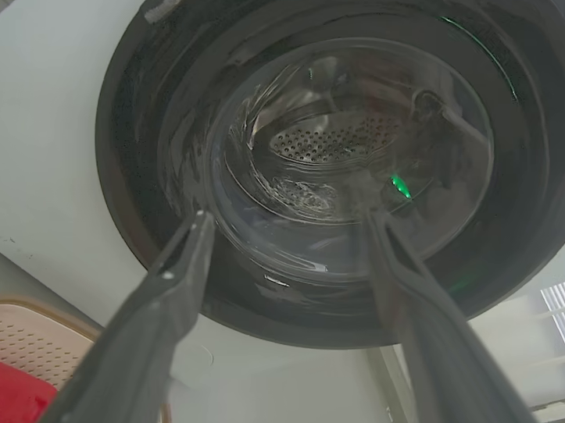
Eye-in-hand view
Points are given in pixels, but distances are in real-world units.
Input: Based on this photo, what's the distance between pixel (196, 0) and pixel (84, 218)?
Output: 314 millimetres.
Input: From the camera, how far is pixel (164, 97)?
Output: 350 millimetres.
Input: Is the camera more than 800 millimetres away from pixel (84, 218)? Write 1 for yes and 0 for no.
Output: 0
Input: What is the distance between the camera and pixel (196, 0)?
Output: 292 millimetres.
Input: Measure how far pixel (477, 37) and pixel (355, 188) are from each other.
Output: 224 millimetres.
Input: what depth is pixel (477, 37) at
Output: 310 millimetres.
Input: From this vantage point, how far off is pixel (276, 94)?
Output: 400 millimetres.
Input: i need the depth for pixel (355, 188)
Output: 488 millimetres.
